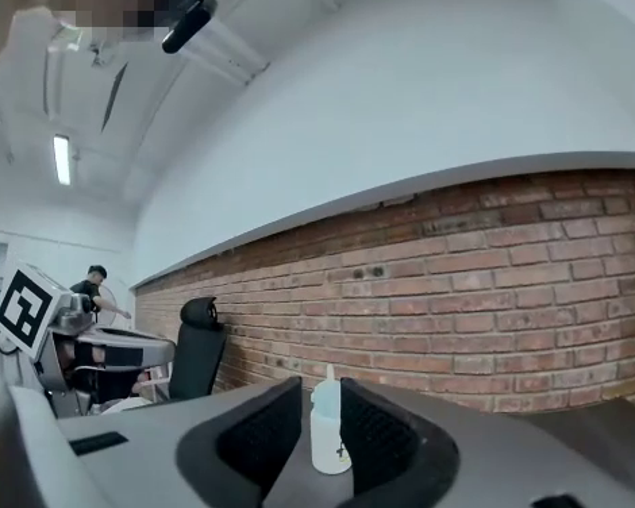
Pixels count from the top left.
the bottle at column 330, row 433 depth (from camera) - 0.287 m
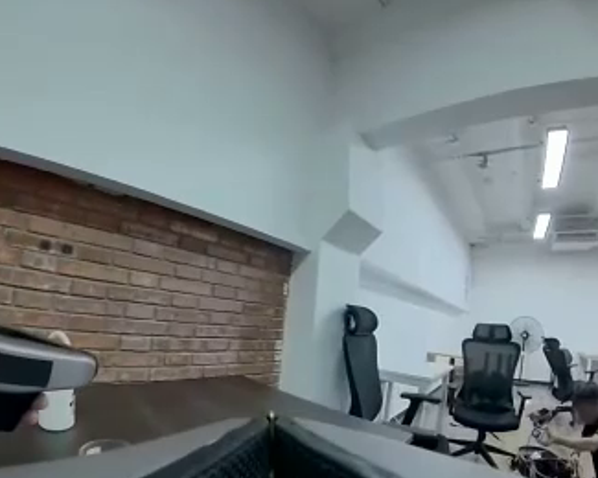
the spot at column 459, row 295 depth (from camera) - 4.182 m
